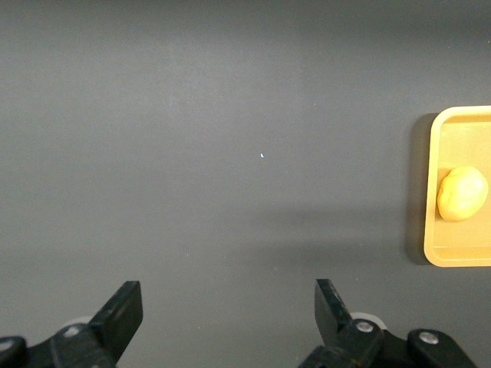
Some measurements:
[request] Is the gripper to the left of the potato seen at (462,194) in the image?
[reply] Yes.
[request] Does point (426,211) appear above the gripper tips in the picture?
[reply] Yes.
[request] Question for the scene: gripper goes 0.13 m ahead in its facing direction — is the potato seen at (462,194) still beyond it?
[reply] Yes.
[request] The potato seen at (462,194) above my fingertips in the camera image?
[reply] Yes.
